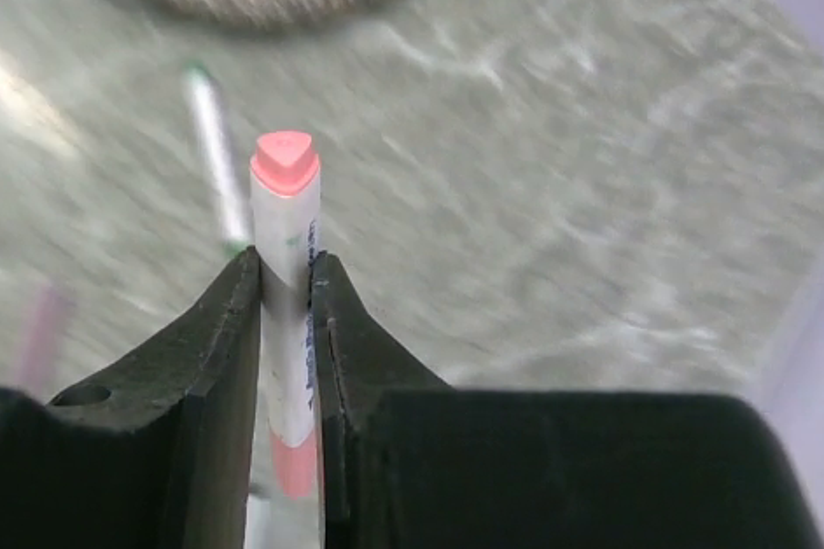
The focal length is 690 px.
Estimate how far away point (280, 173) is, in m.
0.125
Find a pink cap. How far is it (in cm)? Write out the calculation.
Pixel: (284, 163)
Edge pixels: (252, 163), (319, 163)
Size in the image = 319 - 252 = 67 px
Physical size ≈ 1.2 cm
Distance = focal length · physical size / size in the image = 690 · 1.2 / 67 = 12.4 cm
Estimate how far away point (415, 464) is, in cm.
3.2
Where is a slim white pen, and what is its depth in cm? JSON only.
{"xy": [202, 91], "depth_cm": 35.6}
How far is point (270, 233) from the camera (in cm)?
13.3
